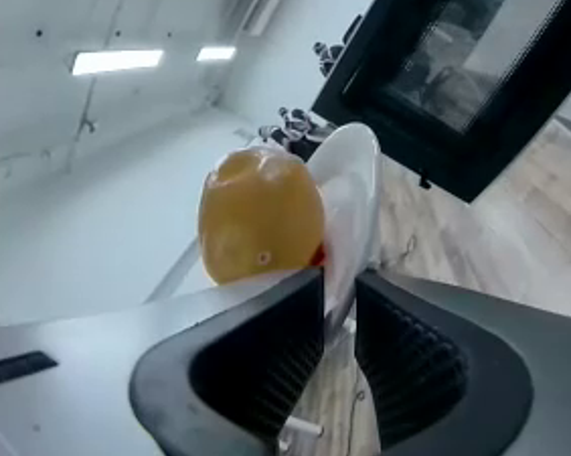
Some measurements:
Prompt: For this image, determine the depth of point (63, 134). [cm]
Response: It's roughly 287.2cm from the lens.

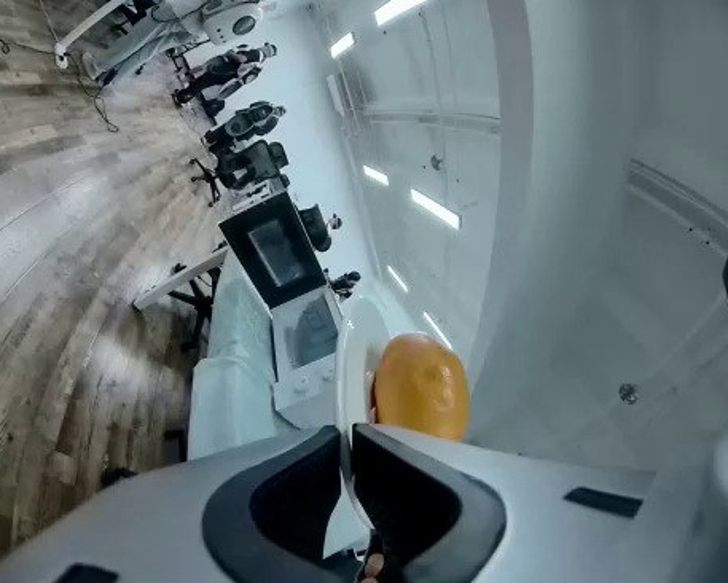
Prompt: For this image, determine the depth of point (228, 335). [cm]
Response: It's roughly 53.0cm from the lens.

